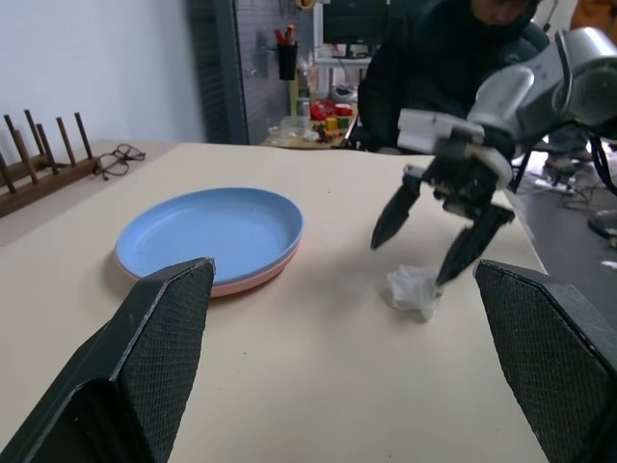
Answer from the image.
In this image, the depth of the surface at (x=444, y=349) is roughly 290 mm.
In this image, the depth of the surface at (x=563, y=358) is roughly 68 mm.
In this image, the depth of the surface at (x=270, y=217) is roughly 459 mm.
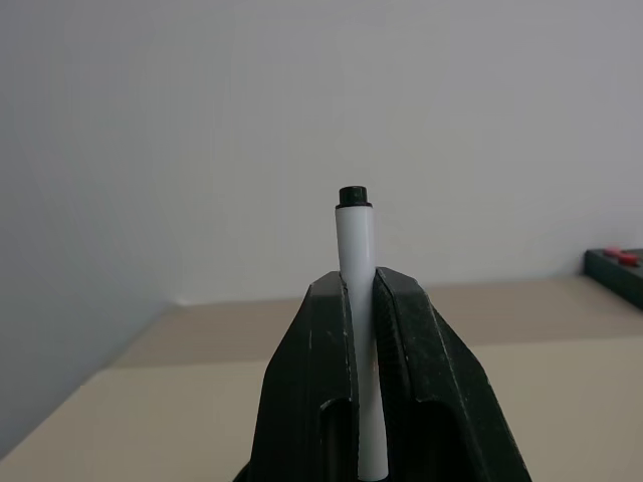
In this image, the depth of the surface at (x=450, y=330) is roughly 72 mm.
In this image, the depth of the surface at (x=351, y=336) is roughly 73 mm.
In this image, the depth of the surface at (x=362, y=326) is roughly 93 mm.
